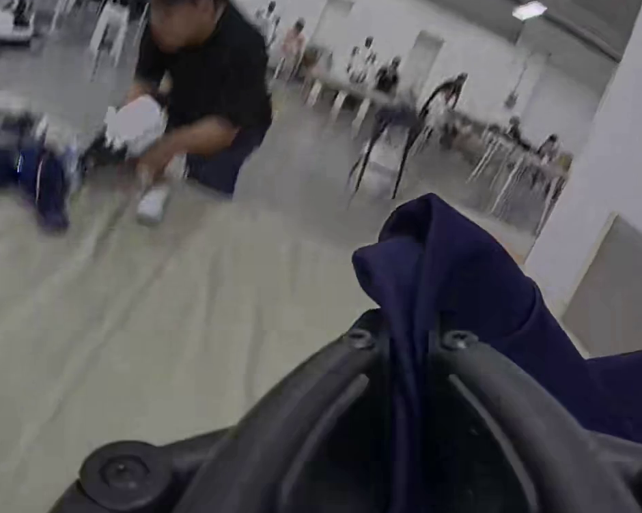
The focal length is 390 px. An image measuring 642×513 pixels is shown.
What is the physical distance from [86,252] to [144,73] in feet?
2.385

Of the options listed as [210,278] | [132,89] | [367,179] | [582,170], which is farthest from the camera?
[367,179]

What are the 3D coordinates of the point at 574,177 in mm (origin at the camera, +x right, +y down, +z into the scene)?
(1039, -290, 1340)

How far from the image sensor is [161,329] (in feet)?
1.992

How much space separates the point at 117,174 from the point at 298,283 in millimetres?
551

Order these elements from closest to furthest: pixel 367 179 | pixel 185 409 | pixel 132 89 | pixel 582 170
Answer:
1. pixel 185 409
2. pixel 132 89
3. pixel 582 170
4. pixel 367 179

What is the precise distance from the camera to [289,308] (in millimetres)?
782

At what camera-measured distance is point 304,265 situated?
3.074 ft

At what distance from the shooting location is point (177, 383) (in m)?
0.538

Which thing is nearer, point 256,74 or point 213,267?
point 213,267

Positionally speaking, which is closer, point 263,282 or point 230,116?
point 263,282

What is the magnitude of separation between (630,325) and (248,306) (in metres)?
0.931

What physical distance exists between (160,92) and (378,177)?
2.265 meters

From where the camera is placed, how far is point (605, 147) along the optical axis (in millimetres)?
1166

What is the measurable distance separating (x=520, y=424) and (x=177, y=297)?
2.240ft

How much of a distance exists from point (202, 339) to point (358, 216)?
7.373 ft

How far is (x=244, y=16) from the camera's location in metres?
1.007

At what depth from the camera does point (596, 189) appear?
1179 millimetres

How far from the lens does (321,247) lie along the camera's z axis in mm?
1040

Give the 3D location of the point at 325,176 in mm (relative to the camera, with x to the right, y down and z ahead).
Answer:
(31, -678, 3282)

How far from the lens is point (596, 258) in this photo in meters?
1.002

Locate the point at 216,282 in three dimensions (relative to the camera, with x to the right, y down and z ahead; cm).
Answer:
(-20.6, 5.6, 76.5)

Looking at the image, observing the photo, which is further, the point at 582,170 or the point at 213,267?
the point at 582,170
